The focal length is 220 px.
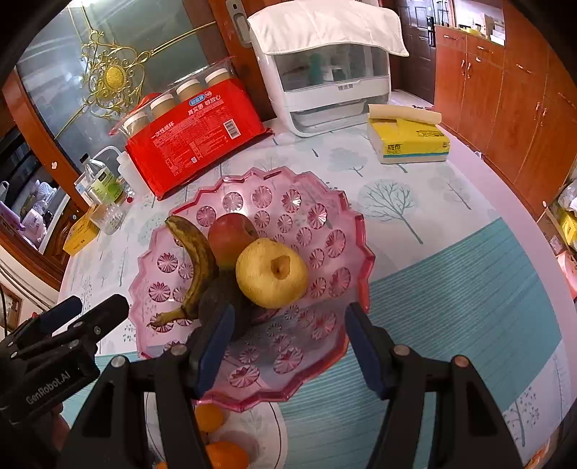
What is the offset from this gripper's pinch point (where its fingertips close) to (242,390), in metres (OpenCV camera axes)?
(-0.038, 0.075, 0.015)

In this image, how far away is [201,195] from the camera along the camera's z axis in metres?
0.286

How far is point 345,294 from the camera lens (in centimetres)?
18.1

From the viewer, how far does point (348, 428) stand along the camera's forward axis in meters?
0.155

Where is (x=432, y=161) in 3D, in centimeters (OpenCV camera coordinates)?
(25.5, -15.5, 30.8)

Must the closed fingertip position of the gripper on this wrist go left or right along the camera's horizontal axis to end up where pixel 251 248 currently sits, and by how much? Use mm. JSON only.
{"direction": "left", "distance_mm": 36}

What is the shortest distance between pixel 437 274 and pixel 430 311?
0.157ft

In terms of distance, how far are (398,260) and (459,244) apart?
96 mm

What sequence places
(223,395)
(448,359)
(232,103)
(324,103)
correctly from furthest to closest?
(232,103)
(324,103)
(448,359)
(223,395)

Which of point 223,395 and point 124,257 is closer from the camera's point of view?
point 223,395

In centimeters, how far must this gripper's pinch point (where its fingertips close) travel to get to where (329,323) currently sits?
6.1

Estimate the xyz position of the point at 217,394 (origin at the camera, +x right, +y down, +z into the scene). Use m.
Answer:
(-0.058, 0.118, 0.142)

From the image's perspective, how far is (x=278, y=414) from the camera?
0.582 ft

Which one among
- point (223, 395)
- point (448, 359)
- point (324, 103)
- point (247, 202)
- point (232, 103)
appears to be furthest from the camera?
point (232, 103)

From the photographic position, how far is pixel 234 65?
380 millimetres

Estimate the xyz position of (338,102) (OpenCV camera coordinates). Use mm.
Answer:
(94, -279, 346)

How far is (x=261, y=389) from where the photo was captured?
0.462 feet

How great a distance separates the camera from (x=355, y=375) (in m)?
0.185

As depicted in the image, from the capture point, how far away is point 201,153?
0.397m

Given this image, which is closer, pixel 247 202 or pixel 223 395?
pixel 223 395

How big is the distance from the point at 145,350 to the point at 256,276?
142 millimetres

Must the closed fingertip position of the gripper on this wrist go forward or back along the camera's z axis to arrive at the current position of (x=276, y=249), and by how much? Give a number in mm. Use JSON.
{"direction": "forward", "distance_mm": 79}

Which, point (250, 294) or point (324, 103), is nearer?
point (250, 294)

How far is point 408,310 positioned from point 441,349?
0.061 meters

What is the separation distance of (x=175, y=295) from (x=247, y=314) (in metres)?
0.110

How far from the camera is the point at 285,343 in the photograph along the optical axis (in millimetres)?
191

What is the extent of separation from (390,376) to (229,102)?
491 millimetres
